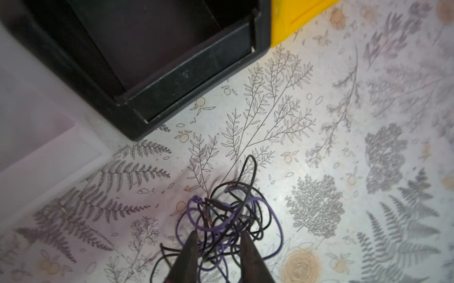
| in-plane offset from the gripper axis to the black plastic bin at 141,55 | left 2.6 in; up 3.6 in |
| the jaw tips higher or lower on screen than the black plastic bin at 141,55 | lower |
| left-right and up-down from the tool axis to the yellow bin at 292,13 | right 2.0 in; up 4.6 in |
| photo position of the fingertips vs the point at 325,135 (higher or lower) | lower |
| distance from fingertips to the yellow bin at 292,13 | 5.8 in |
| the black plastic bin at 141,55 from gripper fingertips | 5.6 in |
